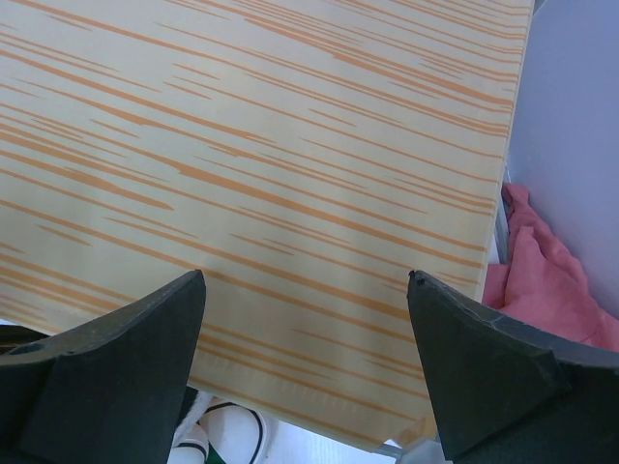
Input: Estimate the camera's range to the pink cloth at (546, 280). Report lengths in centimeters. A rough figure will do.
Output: About 46 centimetres.
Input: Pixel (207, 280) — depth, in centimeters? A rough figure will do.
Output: About 16 centimetres.
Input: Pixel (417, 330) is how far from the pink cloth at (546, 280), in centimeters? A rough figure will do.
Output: About 41 centimetres.
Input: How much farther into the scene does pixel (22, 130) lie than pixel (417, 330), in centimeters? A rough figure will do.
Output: About 3 centimetres.
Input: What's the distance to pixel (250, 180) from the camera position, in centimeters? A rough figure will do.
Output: About 17 centimetres.
